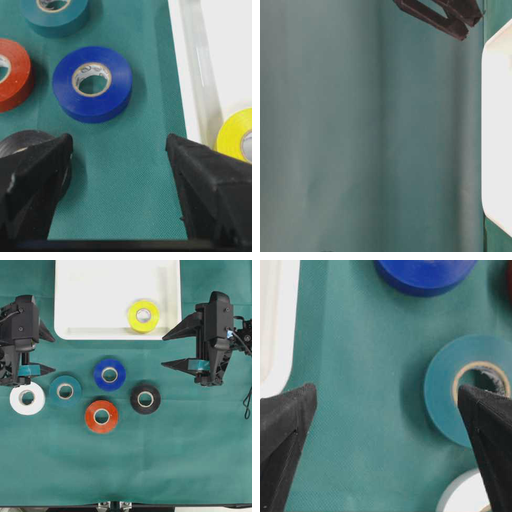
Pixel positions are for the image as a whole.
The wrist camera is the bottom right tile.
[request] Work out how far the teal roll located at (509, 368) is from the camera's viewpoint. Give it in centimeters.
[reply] 25.6 cm.
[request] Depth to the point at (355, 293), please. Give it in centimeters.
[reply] 27.1 cm.
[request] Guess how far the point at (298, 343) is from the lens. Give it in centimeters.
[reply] 26.3 cm.
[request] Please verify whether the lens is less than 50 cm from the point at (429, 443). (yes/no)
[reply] Yes.
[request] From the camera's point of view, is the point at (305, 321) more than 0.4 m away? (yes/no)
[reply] No.
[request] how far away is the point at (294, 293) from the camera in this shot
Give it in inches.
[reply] 8.8 in.
